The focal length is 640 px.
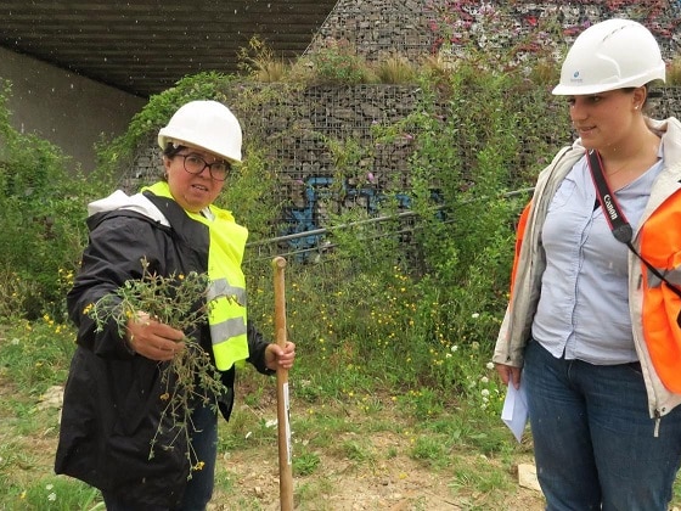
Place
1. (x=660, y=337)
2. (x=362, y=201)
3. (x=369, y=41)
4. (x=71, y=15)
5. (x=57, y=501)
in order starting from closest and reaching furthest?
(x=660, y=337) → (x=57, y=501) → (x=362, y=201) → (x=369, y=41) → (x=71, y=15)

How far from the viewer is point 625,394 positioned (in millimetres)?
1811

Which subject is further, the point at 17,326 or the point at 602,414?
the point at 17,326

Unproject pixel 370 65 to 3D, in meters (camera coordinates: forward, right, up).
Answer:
(8.31, 0.39, 2.46)

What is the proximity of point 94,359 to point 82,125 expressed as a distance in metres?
14.5

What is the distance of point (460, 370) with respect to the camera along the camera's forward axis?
4.73m

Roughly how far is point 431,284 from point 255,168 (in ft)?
6.82

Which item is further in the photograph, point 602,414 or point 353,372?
point 353,372

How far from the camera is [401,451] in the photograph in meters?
3.90

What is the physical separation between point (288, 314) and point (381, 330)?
785 mm

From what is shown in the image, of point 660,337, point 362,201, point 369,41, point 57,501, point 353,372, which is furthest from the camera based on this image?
point 369,41

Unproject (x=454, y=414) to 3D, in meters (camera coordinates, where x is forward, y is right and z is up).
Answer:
(4.36, 0.77, -1.08)

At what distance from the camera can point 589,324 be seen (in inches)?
73.0

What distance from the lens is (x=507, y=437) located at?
156 inches

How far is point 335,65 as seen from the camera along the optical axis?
7.81 m

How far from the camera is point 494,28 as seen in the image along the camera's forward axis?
9.68m

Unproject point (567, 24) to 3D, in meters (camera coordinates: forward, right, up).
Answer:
(10.25, 3.65, 3.71)

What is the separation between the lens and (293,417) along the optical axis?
170 inches

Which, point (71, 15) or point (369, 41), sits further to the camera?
point (71, 15)

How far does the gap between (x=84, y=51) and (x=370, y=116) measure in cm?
902

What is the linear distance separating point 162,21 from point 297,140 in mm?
5984

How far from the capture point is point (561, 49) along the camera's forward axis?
8.72 meters

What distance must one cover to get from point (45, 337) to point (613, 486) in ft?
16.6
